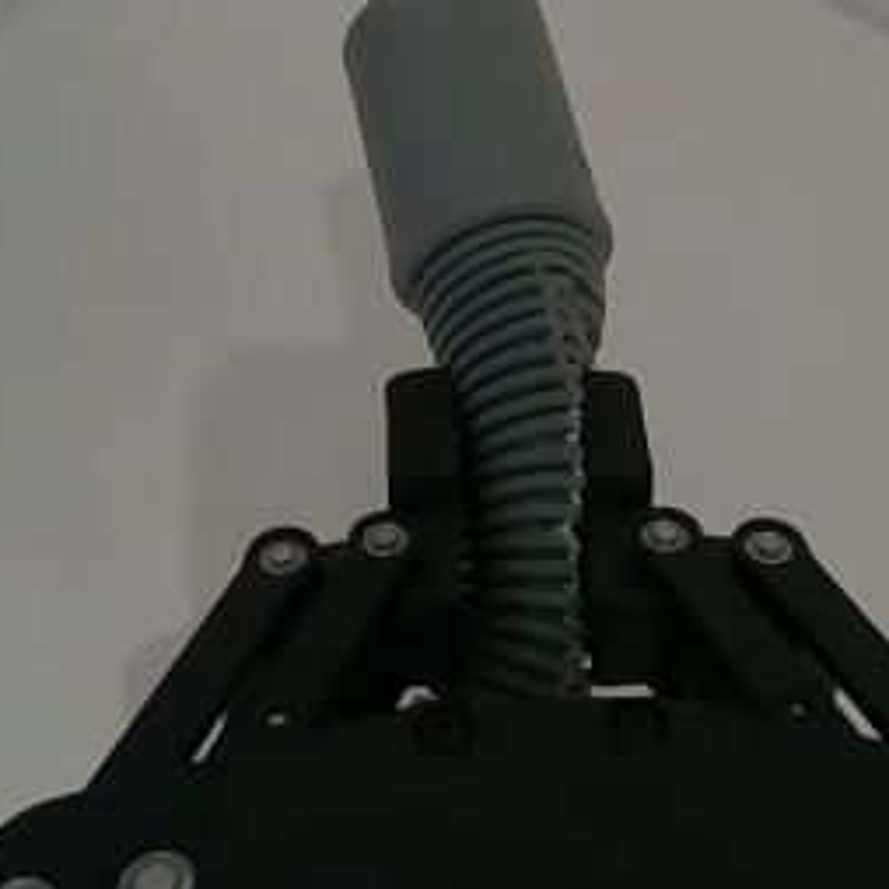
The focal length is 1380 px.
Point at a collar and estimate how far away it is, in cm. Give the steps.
Location: (460, 113)
Endpoints: (368, 160), (573, 113)
Size in the image = √((573 - 368)² + (160 - 113)²) = 210 px
Physical size ≈ 2.8 cm
Distance = focal length × physical size / size in the image = 1380 × 2.8 / 210 = 18.4 cm
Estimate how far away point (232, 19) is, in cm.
33.3
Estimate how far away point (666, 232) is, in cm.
30.4
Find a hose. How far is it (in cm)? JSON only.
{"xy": [526, 428], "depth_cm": 16.1}
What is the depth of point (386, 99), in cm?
18.5
